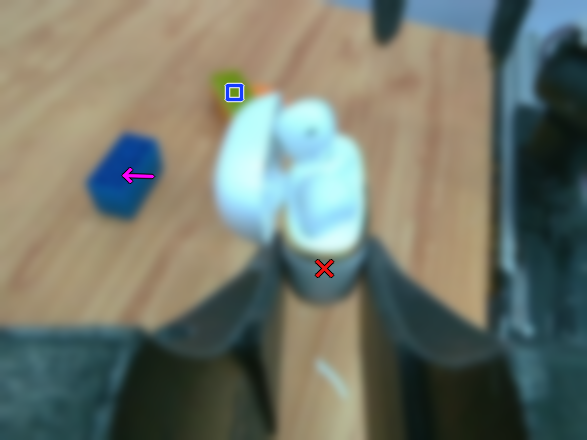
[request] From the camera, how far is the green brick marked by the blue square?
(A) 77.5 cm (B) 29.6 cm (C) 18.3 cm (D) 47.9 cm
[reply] D
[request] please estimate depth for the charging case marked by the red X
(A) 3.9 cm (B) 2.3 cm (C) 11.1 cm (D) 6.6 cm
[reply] C
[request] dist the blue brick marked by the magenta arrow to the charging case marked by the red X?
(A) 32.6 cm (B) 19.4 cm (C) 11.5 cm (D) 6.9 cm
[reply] A
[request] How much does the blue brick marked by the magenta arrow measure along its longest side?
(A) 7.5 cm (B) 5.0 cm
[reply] A
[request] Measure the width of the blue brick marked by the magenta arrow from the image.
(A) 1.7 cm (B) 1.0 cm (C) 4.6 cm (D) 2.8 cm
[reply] C
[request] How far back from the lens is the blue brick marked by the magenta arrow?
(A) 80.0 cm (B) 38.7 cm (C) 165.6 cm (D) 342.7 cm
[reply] B
